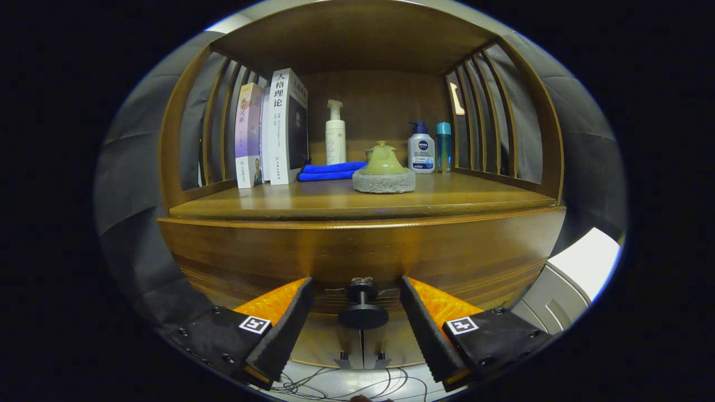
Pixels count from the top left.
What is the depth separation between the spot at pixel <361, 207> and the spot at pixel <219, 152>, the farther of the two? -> approx. 118 mm
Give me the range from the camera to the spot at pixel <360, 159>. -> approx. 460 mm
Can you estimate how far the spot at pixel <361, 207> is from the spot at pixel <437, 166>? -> approx. 341 mm
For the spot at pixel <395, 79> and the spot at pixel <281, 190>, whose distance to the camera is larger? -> the spot at pixel <395, 79>
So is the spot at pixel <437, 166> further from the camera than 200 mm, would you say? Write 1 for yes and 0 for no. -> 1
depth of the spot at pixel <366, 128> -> approx. 436 mm
